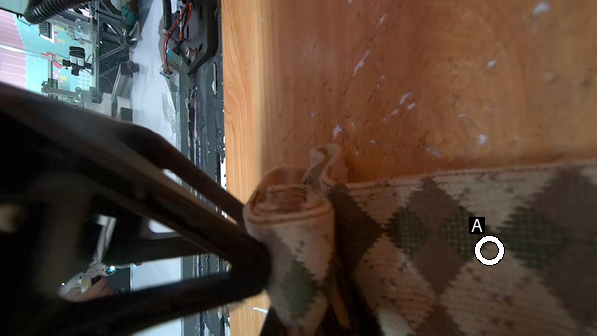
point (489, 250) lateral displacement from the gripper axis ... 0.057 meters to the right
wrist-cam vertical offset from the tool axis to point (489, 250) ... 0.038 meters up
